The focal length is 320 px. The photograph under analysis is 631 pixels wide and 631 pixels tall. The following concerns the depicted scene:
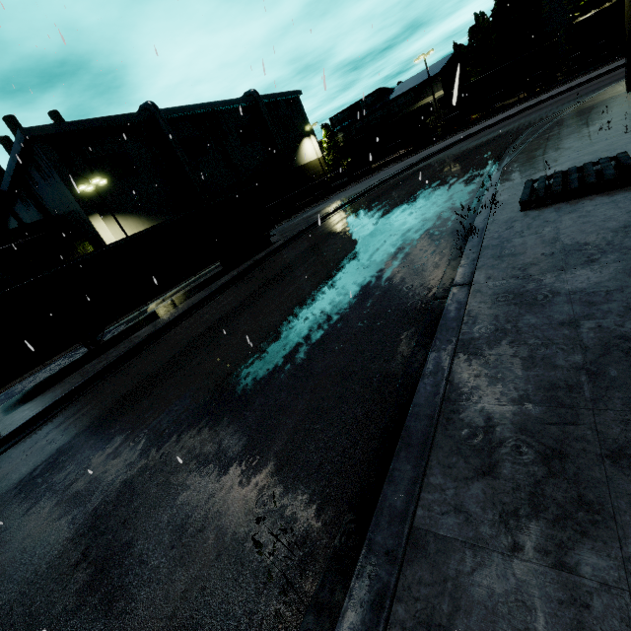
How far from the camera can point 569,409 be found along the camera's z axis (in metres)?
2.81

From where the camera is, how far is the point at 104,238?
30375 mm

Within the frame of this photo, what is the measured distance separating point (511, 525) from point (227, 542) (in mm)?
2781

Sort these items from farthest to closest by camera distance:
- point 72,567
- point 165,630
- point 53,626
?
point 72,567, point 53,626, point 165,630

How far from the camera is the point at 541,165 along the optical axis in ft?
32.9

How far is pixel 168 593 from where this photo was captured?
3.19 m

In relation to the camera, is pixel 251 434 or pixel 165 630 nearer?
pixel 165 630

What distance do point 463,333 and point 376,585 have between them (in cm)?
313

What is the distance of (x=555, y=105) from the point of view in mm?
22969

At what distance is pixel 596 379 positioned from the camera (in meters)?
2.96

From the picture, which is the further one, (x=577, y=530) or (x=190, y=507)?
(x=190, y=507)

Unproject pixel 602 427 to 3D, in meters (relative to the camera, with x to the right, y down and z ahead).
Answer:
(2.34, 0.91, 2.57)

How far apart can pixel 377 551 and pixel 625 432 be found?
84.8 inches

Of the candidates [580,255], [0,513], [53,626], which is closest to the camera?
[53,626]

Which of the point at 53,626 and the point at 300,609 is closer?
the point at 300,609

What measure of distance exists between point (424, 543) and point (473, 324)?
295 cm

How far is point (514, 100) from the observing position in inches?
1719

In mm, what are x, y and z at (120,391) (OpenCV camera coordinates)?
(-5540, 2174, 8977)

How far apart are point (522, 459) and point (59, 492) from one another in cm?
732

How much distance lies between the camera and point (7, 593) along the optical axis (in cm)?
411

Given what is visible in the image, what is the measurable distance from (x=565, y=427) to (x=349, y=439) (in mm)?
2195

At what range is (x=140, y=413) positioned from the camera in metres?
7.16

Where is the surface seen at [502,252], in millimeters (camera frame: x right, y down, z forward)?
(3530, -1183, 5961)
